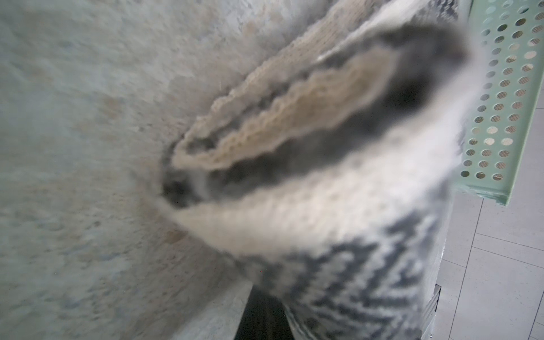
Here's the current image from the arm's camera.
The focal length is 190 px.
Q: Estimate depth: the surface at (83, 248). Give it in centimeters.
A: Roughly 6.2 cm
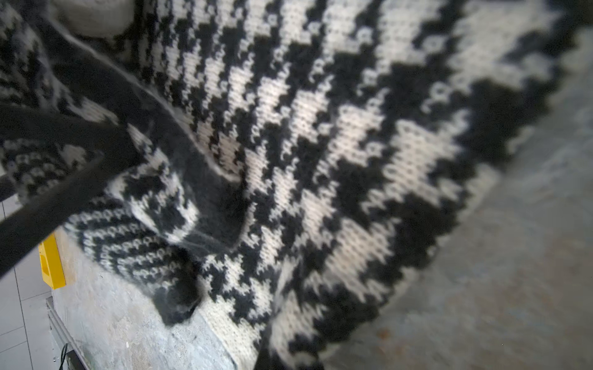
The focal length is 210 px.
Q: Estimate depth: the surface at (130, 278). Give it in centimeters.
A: Roughly 12.8 cm
